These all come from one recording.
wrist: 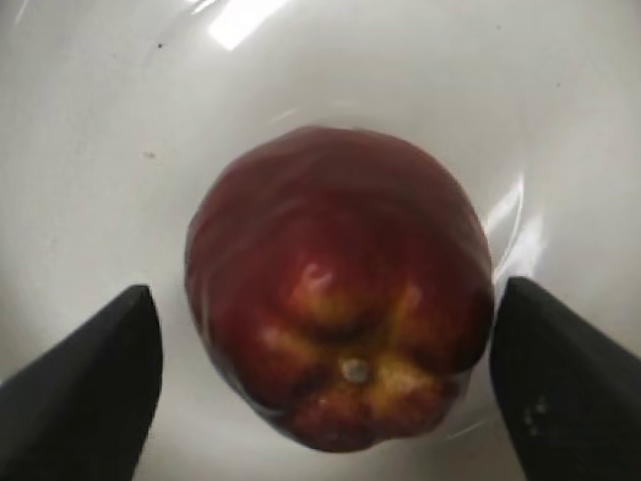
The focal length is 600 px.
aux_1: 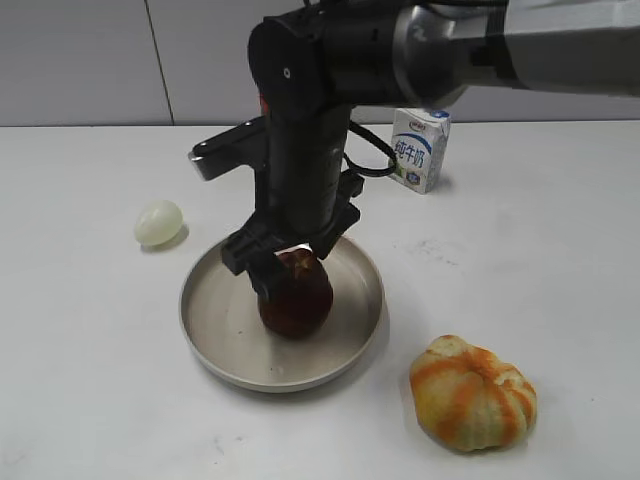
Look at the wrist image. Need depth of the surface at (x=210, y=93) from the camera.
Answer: 0.16m
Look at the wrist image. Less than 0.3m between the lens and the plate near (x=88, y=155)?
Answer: Yes
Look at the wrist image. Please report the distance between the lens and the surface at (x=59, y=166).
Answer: 0.16m
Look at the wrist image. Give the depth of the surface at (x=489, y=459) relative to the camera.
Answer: 0.18m
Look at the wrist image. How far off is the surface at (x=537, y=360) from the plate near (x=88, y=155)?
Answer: 0.12m
